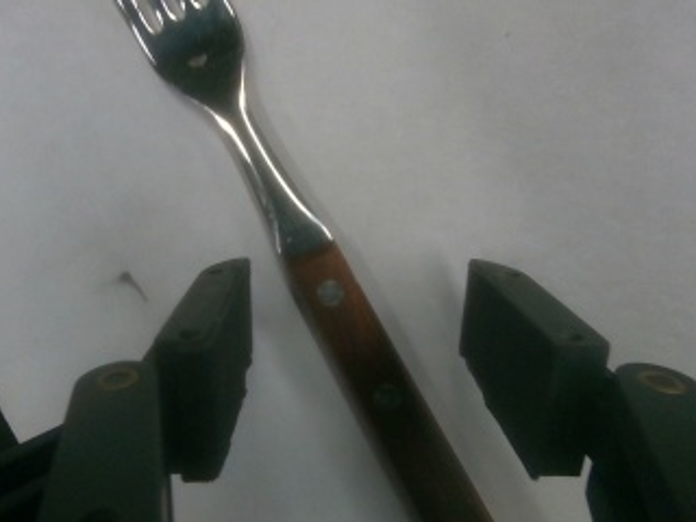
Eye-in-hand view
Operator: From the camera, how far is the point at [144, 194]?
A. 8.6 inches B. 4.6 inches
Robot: B
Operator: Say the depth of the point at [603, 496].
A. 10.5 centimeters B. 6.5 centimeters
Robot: B
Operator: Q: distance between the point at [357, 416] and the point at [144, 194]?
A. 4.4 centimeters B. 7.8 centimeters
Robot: B
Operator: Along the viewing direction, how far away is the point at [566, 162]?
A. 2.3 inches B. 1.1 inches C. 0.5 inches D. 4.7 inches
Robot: D
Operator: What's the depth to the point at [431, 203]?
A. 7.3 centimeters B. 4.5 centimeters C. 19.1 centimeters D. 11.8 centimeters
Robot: D
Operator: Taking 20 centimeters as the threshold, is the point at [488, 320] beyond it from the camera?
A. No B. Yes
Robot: A
